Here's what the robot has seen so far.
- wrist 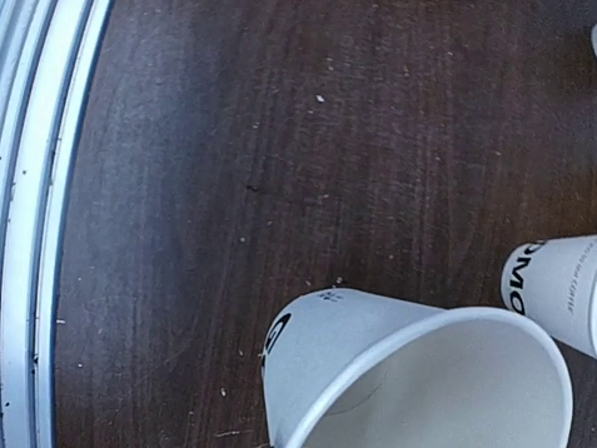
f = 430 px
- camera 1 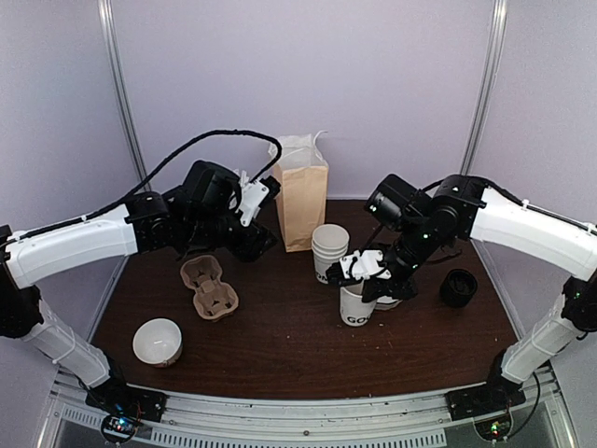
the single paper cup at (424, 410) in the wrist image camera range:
0.151 meters
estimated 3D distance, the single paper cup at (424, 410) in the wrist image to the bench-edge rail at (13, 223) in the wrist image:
0.269 meters
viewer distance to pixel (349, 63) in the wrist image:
0.281 meters
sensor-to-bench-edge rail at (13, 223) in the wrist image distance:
0.241 meters
